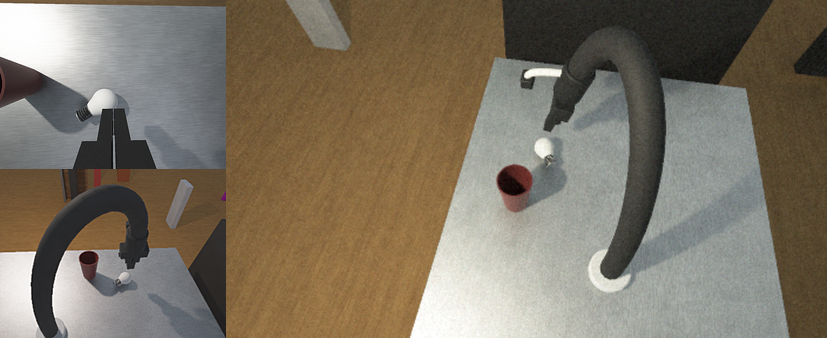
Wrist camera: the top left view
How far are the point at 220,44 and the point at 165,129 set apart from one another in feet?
0.781

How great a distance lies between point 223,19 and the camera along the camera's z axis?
0.276 metres

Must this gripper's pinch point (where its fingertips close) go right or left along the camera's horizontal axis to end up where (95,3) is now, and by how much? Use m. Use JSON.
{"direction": "left", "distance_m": 0.146}

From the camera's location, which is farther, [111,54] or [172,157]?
[172,157]

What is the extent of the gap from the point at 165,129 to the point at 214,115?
0.128 metres

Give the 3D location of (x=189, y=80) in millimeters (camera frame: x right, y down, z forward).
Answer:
(176, -9, 272)

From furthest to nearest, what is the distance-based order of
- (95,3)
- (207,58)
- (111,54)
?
(95,3)
(207,58)
(111,54)

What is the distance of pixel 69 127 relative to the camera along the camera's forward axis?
247mm

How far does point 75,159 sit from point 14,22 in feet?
0.990

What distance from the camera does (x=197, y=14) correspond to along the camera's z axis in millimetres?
268

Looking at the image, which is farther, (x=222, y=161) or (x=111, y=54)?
(x=222, y=161)

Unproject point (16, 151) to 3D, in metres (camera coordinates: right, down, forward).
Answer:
(-0.196, 0.135, 0.238)

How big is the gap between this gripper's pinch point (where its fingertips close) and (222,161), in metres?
0.337

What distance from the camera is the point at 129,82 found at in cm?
25.7

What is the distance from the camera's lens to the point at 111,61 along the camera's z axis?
9.91 inches

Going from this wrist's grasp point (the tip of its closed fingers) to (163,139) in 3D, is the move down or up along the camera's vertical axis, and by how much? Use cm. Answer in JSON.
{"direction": "down", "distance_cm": 8.6}

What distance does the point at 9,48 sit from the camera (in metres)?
0.230

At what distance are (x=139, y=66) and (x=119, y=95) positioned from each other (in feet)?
0.259

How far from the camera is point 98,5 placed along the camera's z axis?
24.5 cm

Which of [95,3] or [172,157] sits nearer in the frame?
[172,157]

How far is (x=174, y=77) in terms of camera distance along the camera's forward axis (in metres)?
0.268

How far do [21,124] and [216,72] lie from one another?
1.462 feet

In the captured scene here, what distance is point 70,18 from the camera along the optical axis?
0.240 meters

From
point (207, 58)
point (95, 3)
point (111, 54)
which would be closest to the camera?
point (111, 54)

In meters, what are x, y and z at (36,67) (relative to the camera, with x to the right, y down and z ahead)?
(-0.153, -0.035, 0.236)

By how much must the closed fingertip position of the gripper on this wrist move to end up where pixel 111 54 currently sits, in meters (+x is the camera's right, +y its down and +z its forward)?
(-0.003, -0.104, 0.100)

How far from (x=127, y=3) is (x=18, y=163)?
1.166 meters
